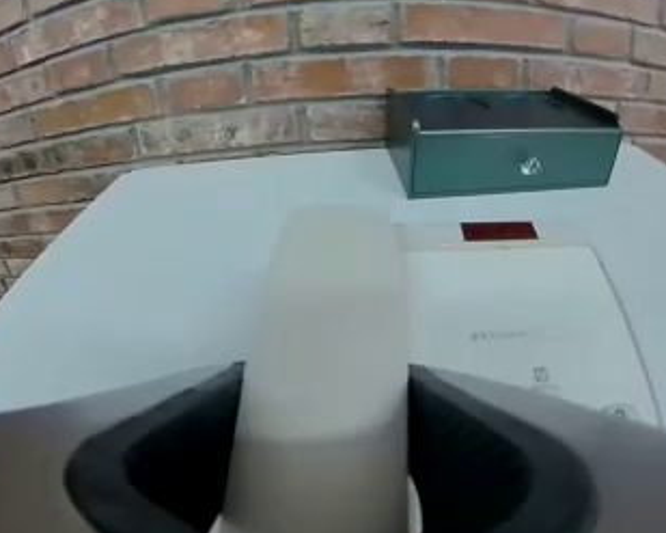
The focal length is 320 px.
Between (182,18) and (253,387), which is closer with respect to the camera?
(253,387)

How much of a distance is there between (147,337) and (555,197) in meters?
0.39

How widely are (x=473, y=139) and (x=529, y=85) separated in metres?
0.21

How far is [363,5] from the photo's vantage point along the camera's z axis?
0.990 ft

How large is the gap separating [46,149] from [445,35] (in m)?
0.62

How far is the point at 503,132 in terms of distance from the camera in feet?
0.88

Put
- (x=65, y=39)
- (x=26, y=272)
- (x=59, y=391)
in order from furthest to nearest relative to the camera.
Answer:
(x=65, y=39), (x=26, y=272), (x=59, y=391)

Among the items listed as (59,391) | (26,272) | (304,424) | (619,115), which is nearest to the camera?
(304,424)

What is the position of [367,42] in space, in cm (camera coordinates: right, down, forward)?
(4.3, -26.6, 33.1)

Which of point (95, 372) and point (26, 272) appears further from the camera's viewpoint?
point (26, 272)

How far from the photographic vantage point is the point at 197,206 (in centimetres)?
33.7

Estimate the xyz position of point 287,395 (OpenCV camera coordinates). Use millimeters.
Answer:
(-14, 40, 99)

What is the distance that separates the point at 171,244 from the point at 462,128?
29.4cm

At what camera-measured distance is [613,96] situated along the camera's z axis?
0.37m

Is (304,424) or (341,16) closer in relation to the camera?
(304,424)

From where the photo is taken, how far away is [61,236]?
12.07 inches

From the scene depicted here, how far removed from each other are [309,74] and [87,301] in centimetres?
34.3

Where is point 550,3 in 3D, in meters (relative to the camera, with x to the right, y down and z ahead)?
(0.286, -0.323, 0.288)

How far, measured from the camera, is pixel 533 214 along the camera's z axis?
0.29 meters

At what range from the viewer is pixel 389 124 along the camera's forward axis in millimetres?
375

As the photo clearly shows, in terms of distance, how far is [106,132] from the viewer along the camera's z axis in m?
0.39

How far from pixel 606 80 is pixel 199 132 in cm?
60.6

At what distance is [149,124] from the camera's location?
15.31 inches
